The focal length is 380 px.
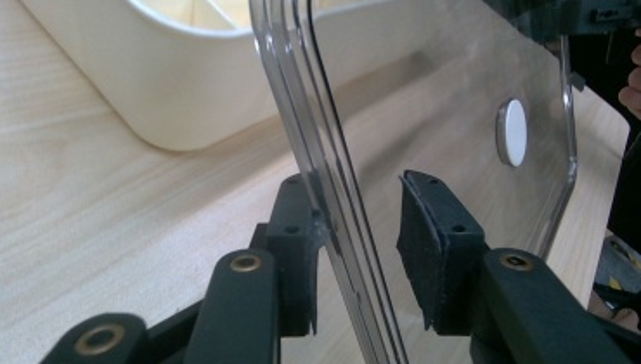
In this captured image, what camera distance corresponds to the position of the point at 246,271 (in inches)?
2.69

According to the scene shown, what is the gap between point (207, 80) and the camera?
150 mm

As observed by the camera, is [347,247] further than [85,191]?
No

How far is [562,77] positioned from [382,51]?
0.837ft

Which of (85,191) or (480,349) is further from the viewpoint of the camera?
(85,191)

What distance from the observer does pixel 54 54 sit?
0.195 m

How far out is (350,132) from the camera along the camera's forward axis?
0.115 metres

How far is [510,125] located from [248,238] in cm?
16.6

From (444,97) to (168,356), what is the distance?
0.160m

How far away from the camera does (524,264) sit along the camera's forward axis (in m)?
0.070

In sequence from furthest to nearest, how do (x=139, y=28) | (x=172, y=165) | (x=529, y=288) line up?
(x=172, y=165), (x=139, y=28), (x=529, y=288)

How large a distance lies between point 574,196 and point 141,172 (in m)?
0.338

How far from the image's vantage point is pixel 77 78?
7.54 inches

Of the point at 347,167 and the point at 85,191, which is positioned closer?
the point at 347,167

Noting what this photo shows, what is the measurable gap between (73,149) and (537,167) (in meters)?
0.283

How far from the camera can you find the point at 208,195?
18.4 centimetres

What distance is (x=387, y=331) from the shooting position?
0.304 feet

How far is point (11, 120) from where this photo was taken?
166mm

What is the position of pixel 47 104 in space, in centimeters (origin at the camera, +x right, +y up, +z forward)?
(-12.9, 3.7, 17.7)

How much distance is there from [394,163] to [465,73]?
87 mm

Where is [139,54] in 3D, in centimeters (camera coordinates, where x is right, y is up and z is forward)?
(-6.8, 4.8, 14.2)

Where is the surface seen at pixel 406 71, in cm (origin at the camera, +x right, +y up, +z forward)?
(3.6, 4.6, 15.5)

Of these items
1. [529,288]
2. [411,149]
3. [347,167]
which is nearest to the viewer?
[529,288]
